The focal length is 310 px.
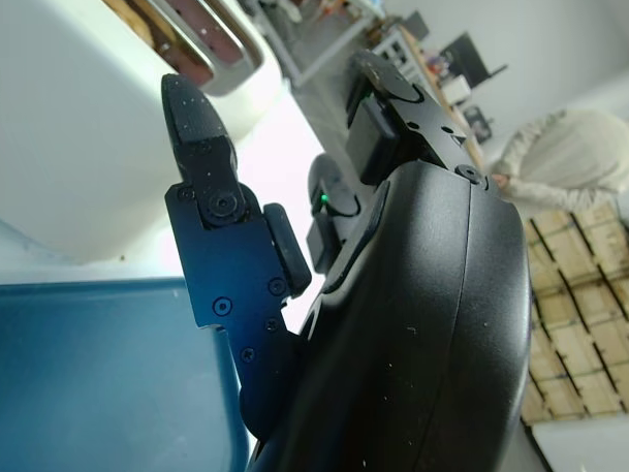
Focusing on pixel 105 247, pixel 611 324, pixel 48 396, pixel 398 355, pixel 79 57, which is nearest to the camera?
pixel 398 355

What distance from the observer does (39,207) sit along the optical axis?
0.558 feet

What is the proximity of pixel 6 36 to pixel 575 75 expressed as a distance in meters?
4.033

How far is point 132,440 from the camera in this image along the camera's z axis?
0.190 m

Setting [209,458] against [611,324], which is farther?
[611,324]

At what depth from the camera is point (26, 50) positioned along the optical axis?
107mm

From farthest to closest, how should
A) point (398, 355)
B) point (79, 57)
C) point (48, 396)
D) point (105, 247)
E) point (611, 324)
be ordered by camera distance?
point (611, 324) → point (105, 247) → point (48, 396) → point (79, 57) → point (398, 355)

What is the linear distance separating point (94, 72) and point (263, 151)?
0.333 meters

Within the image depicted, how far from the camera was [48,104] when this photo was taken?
12.3 cm

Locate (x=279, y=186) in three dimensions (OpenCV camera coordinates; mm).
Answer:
(-49, -69, 433)

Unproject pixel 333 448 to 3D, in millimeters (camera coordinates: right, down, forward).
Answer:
(3, 35, 52)

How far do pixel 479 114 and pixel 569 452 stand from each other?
135.99 inches

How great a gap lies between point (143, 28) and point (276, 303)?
0.510ft

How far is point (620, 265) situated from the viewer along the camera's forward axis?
2.616 meters

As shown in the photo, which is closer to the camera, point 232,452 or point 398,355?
point 398,355

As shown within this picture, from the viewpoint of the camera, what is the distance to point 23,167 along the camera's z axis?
5.90 inches

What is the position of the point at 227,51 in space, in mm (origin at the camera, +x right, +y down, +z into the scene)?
(-50, -106, 177)

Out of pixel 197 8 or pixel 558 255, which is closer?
pixel 197 8

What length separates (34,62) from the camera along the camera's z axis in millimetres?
110

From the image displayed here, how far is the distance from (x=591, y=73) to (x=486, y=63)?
35.61 inches

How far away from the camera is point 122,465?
0.181 meters

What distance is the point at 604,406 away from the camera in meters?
2.745

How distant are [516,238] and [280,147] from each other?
1.446ft
